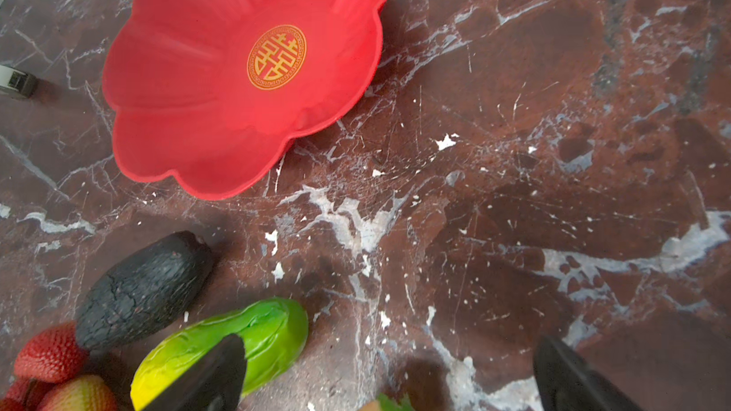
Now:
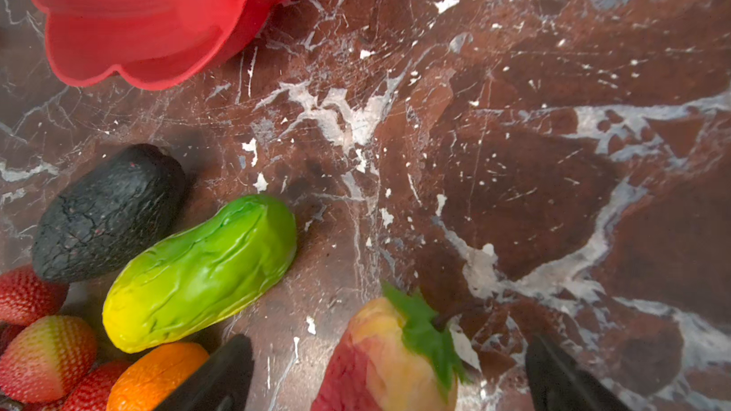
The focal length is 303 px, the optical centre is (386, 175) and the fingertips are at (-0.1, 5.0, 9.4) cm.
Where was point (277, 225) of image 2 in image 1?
[294, 330]
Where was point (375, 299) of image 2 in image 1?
[370, 399]
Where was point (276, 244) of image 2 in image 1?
[292, 344]
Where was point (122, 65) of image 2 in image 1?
[178, 171]
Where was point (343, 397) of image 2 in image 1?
out of view
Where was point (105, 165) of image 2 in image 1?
[150, 250]
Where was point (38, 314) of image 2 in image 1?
[66, 374]
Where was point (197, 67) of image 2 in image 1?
[243, 186]
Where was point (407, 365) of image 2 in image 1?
out of view
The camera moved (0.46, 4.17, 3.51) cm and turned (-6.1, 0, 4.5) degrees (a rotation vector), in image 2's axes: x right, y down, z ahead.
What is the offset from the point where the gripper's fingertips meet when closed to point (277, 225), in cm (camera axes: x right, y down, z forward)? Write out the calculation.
In image 1: (294, 330)
Lens distortion: small, but non-square pixels can throw off triangulation
Depth ≈ 13.1 cm
Right of the camera ≈ -4.7 cm
Down from the camera ≈ 2.0 cm
From the fingertips = (right, down, depth) - fingertips = (-4.7, 2.0, 13.1) - (-0.1, 5.0, 9.4) = (-4.6, -3.0, 3.7) cm
Between the fingers? no
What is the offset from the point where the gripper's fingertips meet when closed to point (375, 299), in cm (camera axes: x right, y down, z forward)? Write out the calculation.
In image 1: (370, 399)
Lens distortion: small, but non-square pixels can throw off triangulation
Depth ≈ 12.5 cm
Right of the camera ≈ -0.4 cm
Down from the camera ≈ 4.8 cm
From the fingertips = (right, down, depth) - fingertips = (-0.4, 4.8, 12.5) - (-0.1, 5.0, 9.4) = (-0.3, -0.2, 3.1) cm
Between the fingers? no
